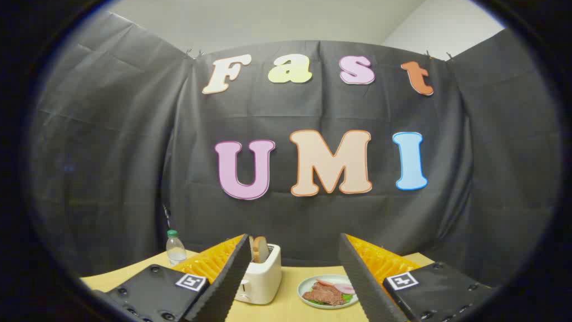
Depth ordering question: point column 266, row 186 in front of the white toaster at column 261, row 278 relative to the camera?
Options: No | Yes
No
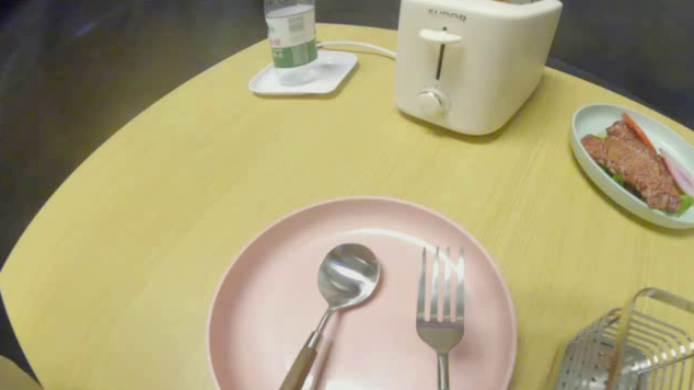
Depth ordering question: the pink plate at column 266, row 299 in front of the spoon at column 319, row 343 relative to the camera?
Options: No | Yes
No
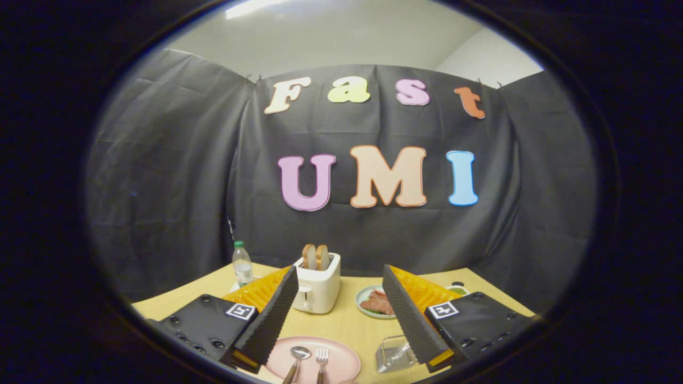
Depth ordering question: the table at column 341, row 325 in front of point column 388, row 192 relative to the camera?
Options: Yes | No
Yes
